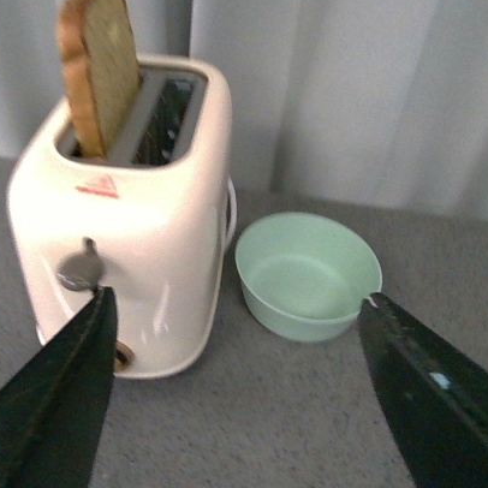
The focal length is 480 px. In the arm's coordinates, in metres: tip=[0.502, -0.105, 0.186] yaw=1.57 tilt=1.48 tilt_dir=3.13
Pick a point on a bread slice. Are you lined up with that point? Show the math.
Bread slice: pixel (102, 60)
Spot straight below the gripper: below the image
Error right in the image: about -0.064 m
Error up in the image: about 0.238 m
Image right, in the arm's axes = (cos(yaw), sin(yaw)) = (cos(1.57), sin(1.57)) = (0.001, 1.000)
Image up, in the arm's axes = (-sin(yaw), cos(yaw)) = (-1.000, 0.001)
Move = error right * image right + error up * image up = -0.064 * (0.001, 1.000) + 0.238 * (-1.000, 0.001) = (-0.238, -0.064) m
Target = tip + move = (0.502, -0.105) + (-0.238, -0.064) = (0.264, -0.169) m
Distance to move = sqrt((-0.238)^2 + (-0.064)^2) = 0.246 m
Lined up (within 0.02 m)? 0.246 >= 0.02, so no
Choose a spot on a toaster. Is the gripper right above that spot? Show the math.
Toaster: pixel (125, 248)
Spot straight below the gripper: below the image
Error right in the image: about -0.036 m
Error up in the image: about 0.129 m
Image right, in the arm's axes = (cos(yaw), sin(yaw)) = (cos(1.57), sin(1.57)) = (0.001, 1.000)
Image up, in the arm's axes = (-sin(yaw), cos(yaw)) = (-1.000, 0.001)
Move = error right * image right + error up * image up = -0.036 * (0.001, 1.000) + 0.129 * (-1.000, 0.001) = (-0.129, -0.036) m
Target = tip + move = (0.502, -0.105) + (-0.129, -0.036) = (0.373, -0.141) m
Distance to move = sqrt((-0.129)^2 + (-0.036)^2) = 0.134 m
Lined up (within 0.02 m)? 0.134 >= 0.02, so no
